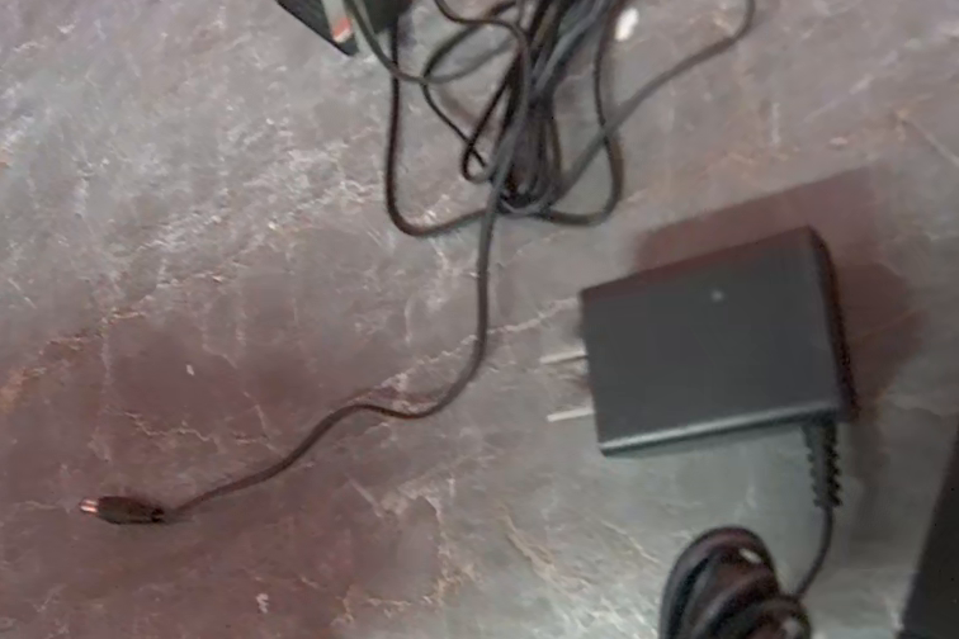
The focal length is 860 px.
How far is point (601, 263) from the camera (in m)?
0.21
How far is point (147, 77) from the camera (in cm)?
32.2
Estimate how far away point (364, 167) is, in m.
0.26
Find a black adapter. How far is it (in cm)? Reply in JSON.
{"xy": [717, 349], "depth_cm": 17.1}
